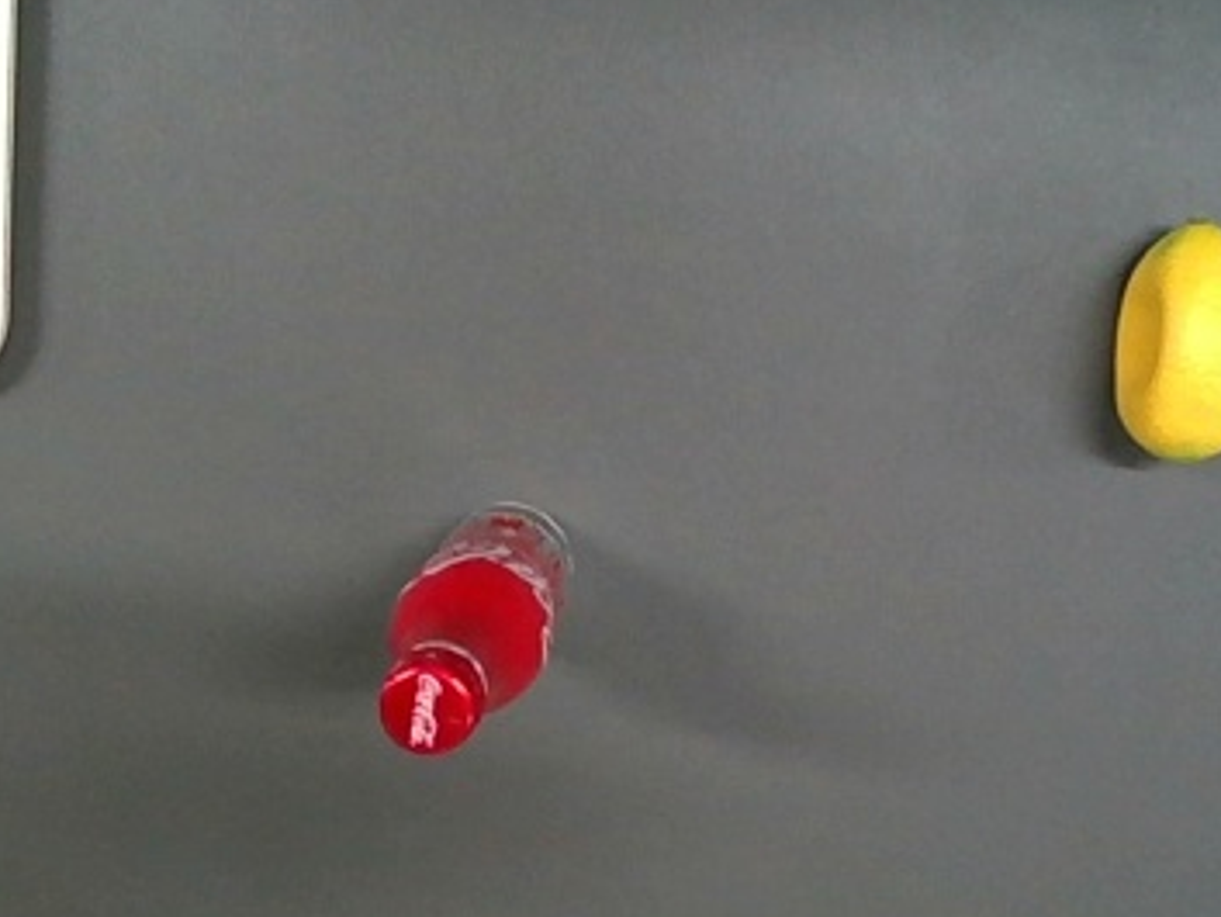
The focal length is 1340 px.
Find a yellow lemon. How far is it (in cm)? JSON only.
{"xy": [1188, 344], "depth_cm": 47.0}
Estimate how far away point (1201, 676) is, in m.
0.547
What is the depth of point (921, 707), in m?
0.555
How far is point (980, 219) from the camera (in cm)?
51.4
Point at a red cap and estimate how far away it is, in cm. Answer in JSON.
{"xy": [430, 707], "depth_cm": 36.1}
